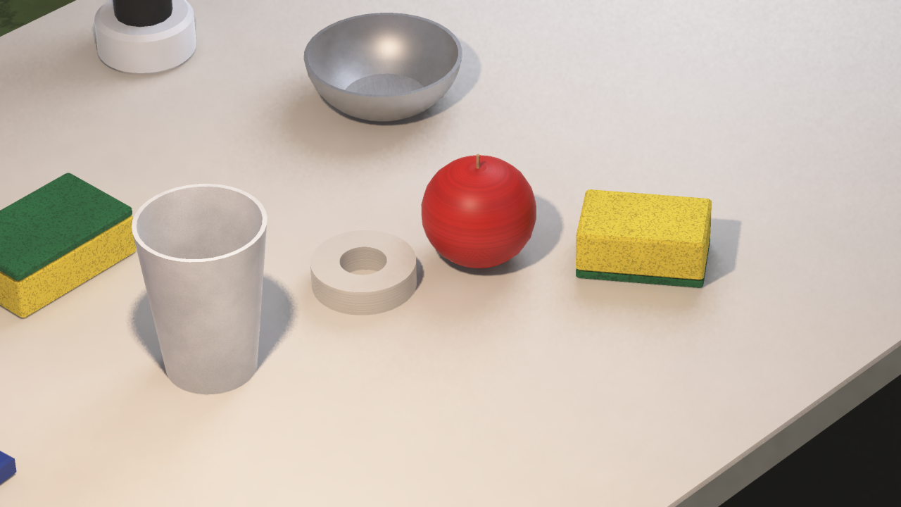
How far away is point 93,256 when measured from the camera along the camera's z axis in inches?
76.66

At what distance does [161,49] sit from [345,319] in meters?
0.341

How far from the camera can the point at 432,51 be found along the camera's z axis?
214.3cm

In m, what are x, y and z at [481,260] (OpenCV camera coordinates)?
(0.021, 0.004, 1.929)

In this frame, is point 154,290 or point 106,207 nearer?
point 154,290

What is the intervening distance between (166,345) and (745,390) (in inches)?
14.64

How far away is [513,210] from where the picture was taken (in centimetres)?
191.8

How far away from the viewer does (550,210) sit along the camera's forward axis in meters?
2.012

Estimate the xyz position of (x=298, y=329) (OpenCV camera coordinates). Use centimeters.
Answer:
(-10.1, 5.0, 190.7)

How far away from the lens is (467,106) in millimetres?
2122

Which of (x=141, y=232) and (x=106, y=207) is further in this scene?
(x=106, y=207)

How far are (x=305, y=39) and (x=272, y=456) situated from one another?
0.495 m

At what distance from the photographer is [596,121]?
2102mm

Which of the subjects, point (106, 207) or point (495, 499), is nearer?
point (495, 499)

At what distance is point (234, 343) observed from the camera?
6.003ft

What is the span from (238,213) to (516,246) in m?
0.202

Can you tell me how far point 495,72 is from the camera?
85.01 inches
